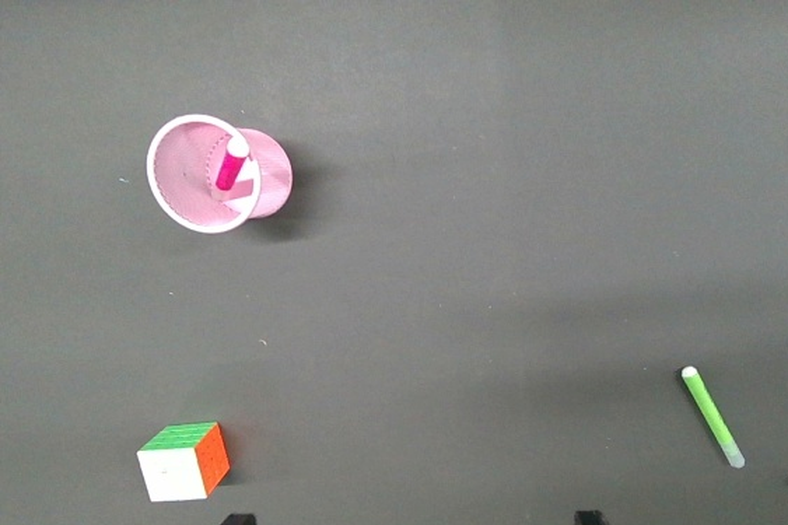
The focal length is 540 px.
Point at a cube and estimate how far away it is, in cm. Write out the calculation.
Pixel: (185, 461)
Edge pixels: (179, 426), (187, 498)
Span in pixels = sqrt((187 - 179)^2 + (498 - 426)^2) = 72 px
True span: about 7.8 cm
Depth = focal length * true span / span in pixels = 540 * 7.8 / 72 = 58.5 cm
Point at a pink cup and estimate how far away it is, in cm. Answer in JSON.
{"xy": [185, 160], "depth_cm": 46.8}
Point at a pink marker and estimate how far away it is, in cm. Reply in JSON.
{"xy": [238, 147], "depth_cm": 40.6}
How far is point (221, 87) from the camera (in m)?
0.49
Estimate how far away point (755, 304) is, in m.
0.54
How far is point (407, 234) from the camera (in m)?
0.53
